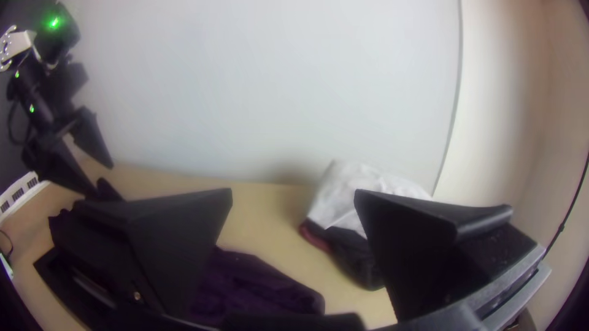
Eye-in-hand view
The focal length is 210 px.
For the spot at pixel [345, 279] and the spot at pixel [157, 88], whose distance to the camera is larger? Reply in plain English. The spot at pixel [157, 88] is farther.
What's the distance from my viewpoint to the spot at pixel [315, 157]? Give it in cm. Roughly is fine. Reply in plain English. 71 centimeters.
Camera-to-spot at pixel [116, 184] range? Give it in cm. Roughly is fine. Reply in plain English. About 49 centimeters.
